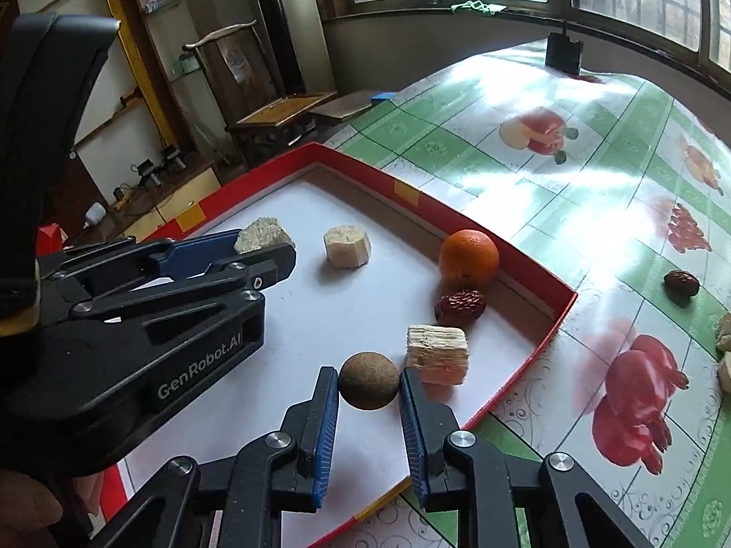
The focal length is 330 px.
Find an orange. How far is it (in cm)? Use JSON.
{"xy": [469, 257], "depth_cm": 16.6}
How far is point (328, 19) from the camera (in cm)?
139.7
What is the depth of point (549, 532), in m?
0.049
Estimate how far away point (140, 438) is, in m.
0.056
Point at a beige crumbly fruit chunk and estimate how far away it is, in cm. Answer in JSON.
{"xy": [437, 350], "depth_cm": 13.7}
